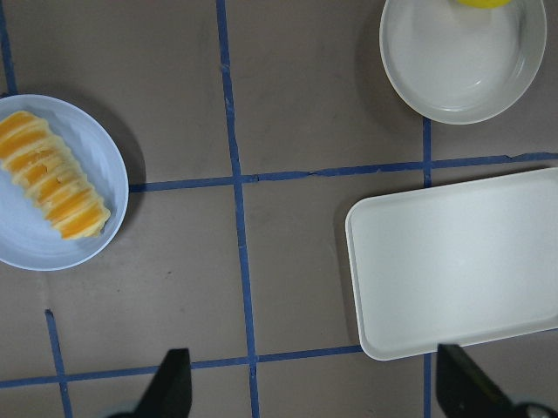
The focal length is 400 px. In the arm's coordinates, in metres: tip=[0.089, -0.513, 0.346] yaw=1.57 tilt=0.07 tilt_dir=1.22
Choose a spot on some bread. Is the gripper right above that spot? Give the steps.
Bread: at (37, 158)
Where the gripper would land: (274, 223)
Error right in the picture: about -0.254 m
Error up in the picture: about 0.084 m
Picture right, in the arm's axes = (cos(yaw), sin(yaw)) = (cos(1.57), sin(1.57)) = (0.001, 1.000)
Picture up, in the arm's axes = (-sin(yaw), cos(yaw)) = (-1.000, 0.001)
Move = error right * picture right + error up * picture up = -0.254 * (0.001, 1.000) + 0.084 * (-1.000, 0.001) = (-0.084, -0.254) m
Goal = tip + move = (0.089, -0.513) + (-0.084, -0.254) = (0.005, -0.767) m
Distance to move = sqrt((-0.084)^2 + (-0.254)^2) = 0.268 m
Lined up (within 0.02 m)? 0.268 >= 0.02, so no
